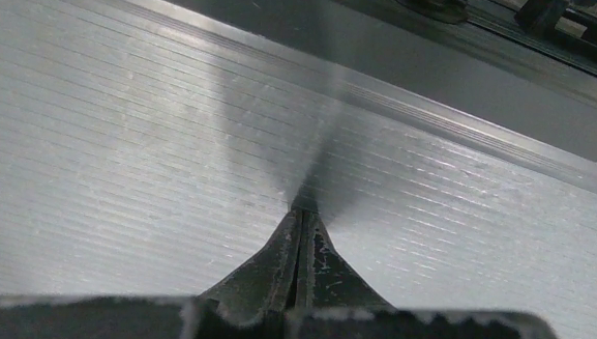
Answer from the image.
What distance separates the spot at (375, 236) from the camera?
14.6 cm
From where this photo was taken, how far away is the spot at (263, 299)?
7.6 cm
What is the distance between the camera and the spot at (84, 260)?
17.3 cm
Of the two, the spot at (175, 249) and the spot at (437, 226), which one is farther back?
the spot at (175, 249)
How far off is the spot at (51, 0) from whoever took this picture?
10.6 cm
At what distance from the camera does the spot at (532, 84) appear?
11.5 cm
